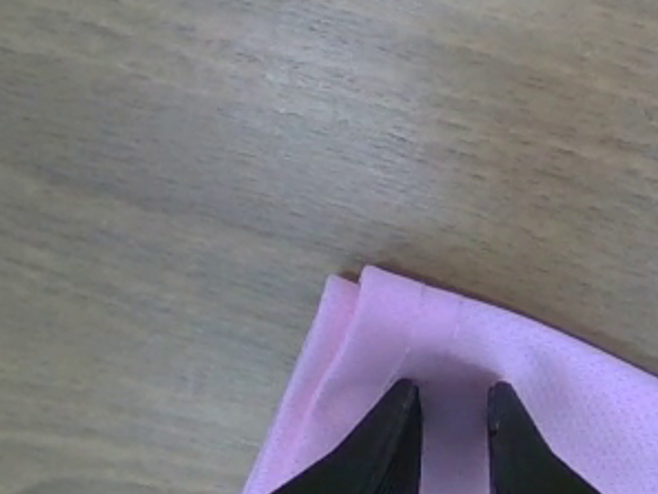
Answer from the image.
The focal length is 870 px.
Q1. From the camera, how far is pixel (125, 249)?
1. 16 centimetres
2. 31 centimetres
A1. 1.

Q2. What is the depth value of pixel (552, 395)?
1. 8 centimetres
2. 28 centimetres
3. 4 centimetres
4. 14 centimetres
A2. 4.

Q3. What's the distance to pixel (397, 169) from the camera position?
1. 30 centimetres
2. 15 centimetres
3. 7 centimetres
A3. 2.

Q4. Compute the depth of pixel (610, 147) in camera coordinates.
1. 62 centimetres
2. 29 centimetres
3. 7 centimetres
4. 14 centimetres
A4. 4.

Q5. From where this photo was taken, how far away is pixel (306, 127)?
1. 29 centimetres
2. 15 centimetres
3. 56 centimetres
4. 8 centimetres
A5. 2.

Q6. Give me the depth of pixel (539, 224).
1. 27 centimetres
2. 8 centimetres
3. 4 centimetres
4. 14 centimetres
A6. 4.

